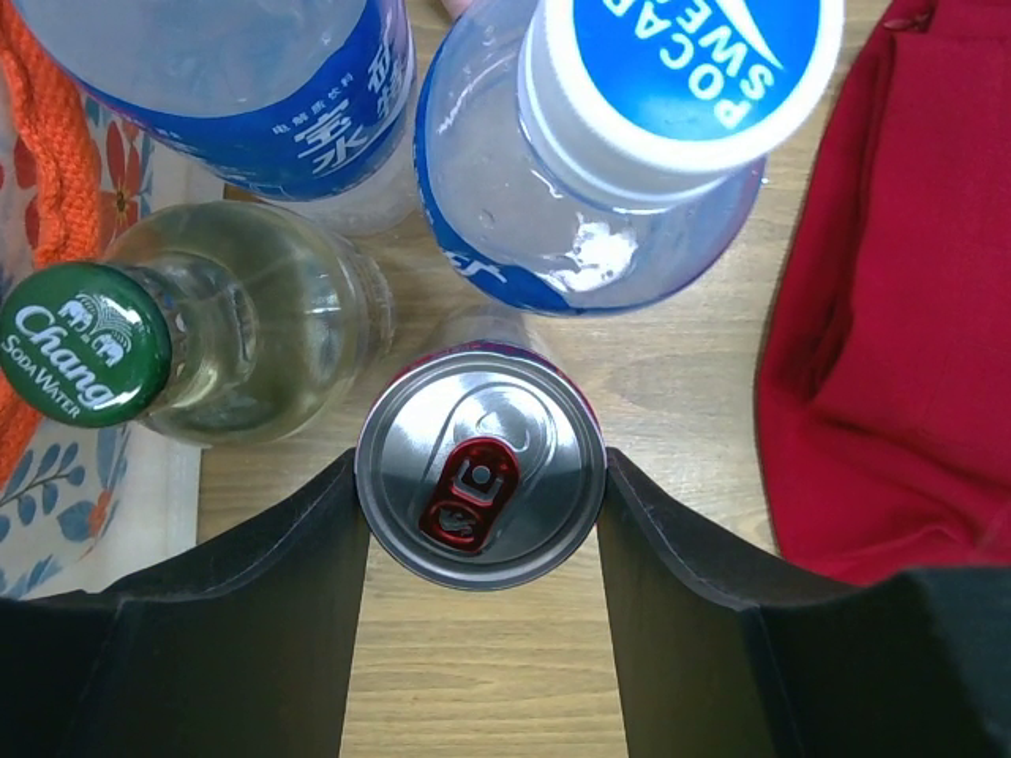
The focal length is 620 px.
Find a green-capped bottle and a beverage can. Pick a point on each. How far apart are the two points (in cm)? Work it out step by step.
Green-capped bottle: at (226, 316), depth ≈ 12.1 cm
Beverage can: at (482, 458), depth ≈ 12.5 cm
Gap across the image ≈ 5.7 cm
Depth gap = 12.5 − 12.1 = 0.4 cm
Straight-line distance = √(gap across the image² + depth gap²) = √(5.7² + 0.4²) = 5.7 cm
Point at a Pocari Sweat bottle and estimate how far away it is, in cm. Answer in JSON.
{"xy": [594, 138], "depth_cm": 6.3}
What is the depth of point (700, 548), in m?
0.086
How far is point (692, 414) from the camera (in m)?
0.279
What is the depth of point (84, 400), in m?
0.098
